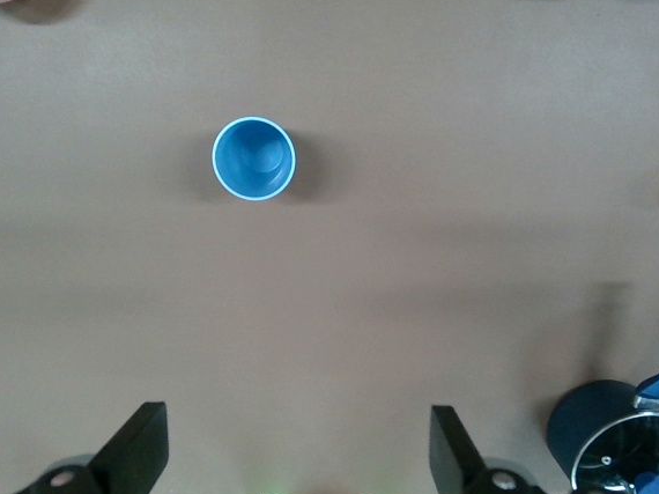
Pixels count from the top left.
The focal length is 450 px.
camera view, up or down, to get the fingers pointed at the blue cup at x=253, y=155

up

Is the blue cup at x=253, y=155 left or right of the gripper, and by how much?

left by 7.8 cm

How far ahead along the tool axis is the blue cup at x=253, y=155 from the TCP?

approx. 38.0 cm

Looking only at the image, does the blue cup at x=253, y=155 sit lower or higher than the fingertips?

higher

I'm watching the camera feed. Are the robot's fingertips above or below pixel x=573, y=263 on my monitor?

below

